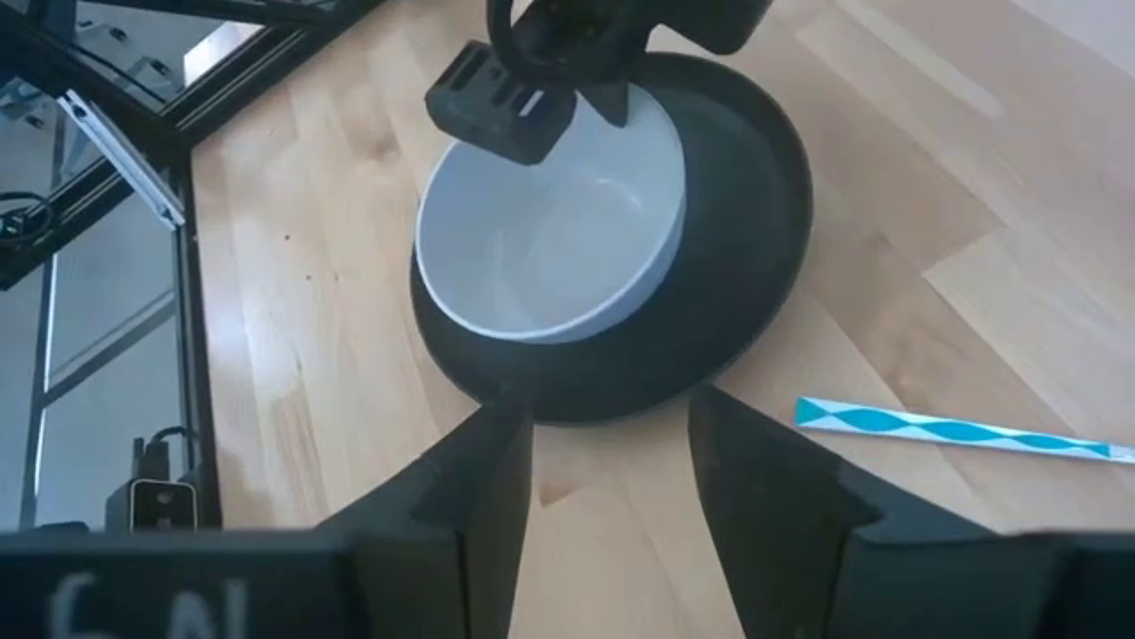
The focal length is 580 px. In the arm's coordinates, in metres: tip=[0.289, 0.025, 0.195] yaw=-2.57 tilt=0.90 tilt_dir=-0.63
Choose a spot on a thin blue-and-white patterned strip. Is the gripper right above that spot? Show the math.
Thin blue-and-white patterned strip: at (960, 428)
Spot straight below the gripper: (766, 528)
Gap right in the image ≈ 0.090 m
Gap up in the image ≈ 0.038 m
Image right, in the arm's axes = (cos(yaw), sin(yaw)) = (cos(-2.57), sin(-2.57)) = (-0.841, -0.541)
Image up, in the arm's axes = (-sin(yaw), cos(yaw)) = (0.541, -0.841)
Move = gap right × image right + gap up × image up = 0.090 × (-0.841, -0.541) + 0.038 × (0.541, -0.841) = (-0.055, -0.081) m
Target = tip + move = (0.289, 0.025) + (-0.055, -0.081) = (0.234, -0.056) m
Length of the move = √((-0.055)² + (-0.081)²) = 0.098 m
Lined up (within 0.02 m)? 0.098 ≥ 0.02, so no
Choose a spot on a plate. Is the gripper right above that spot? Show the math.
Plate: at (745, 231)
Spot straight below the gripper: (766, 528)
Gap right in the image ≈ 0.013 m (measured in the arm's xy plane; from this camera angle, the point appears left of the landing spot)
Gap up in the image ≈ 0.158 m
Image right, in the arm's axes = (cos(yaw), sin(yaw)) = (cos(-2.57), sin(-2.57)) = (-0.841, -0.541)
Image up, in the arm's axes = (-sin(yaw), cos(yaw)) = (0.541, -0.841)
Move = gap right × image right + gap up × image up = 0.013 × (-0.841, -0.541) + 0.158 × (0.541, -0.841) = (0.075, -0.140) m
Target = tip + move = (0.289, 0.025) + (0.075, -0.140) = (0.364, -0.115) m
Length of the move = √(0.075² + (-0.140)²) = 0.159 m
Lined up (within 0.02 m)? 0.159 ≥ 0.02, so no
